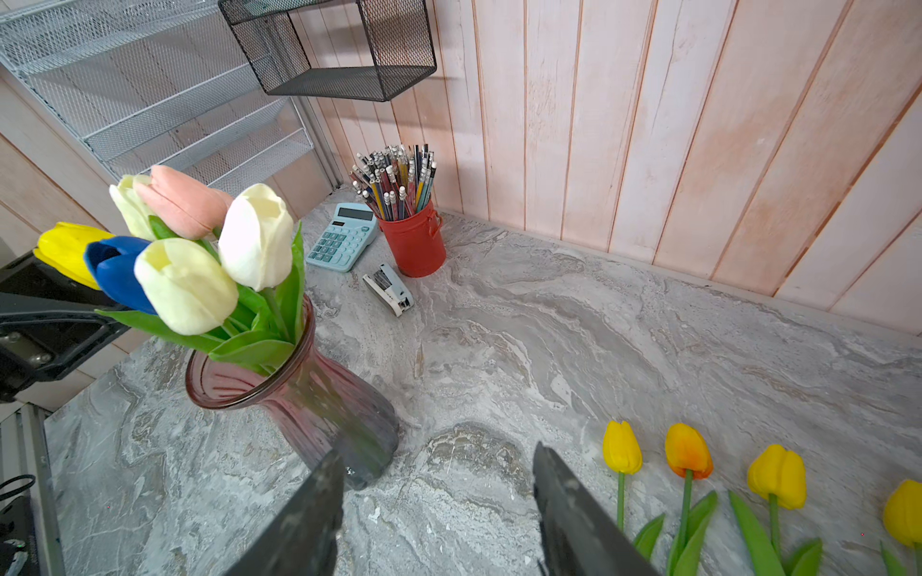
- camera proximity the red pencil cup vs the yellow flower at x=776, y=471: the yellow flower
